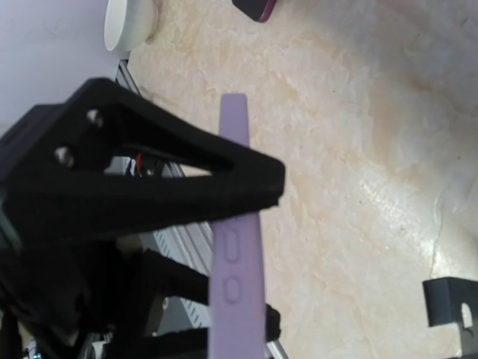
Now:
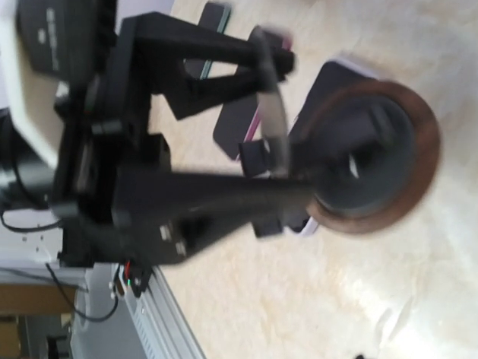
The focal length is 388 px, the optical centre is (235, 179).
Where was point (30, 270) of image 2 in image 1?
hidden
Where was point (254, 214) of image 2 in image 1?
moved
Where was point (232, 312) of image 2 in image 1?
hidden
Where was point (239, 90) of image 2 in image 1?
moved
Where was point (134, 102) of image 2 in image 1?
moved
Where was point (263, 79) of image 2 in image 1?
moved
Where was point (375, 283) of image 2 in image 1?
[437, 142]
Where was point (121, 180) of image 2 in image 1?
moved
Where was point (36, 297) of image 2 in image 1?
hidden
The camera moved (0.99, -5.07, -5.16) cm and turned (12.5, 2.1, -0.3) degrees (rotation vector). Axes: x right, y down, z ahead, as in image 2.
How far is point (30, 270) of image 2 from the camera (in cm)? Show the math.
Same point in image 1: hidden, so can't triangulate
Depth by eye ≈ 84.1 cm
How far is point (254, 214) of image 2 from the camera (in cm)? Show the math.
Same point in image 1: it moved, so can't triangulate
Depth by eye ≈ 15.9 cm
